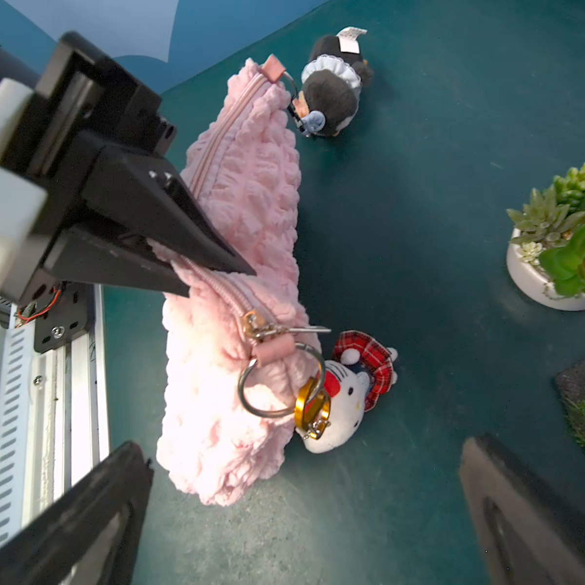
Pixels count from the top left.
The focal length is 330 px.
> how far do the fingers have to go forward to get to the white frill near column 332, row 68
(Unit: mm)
Approx. 381 millimetres
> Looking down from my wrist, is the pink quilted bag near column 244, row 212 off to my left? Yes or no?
Yes
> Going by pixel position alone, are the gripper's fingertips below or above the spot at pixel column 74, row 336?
Below
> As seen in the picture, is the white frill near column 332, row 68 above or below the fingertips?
Above
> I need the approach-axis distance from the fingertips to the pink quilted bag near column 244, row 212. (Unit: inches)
Approx. 5.7 inches
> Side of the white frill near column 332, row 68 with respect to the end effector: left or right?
Right
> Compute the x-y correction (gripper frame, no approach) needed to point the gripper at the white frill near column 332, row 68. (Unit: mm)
39 millimetres right; 121 millimetres up
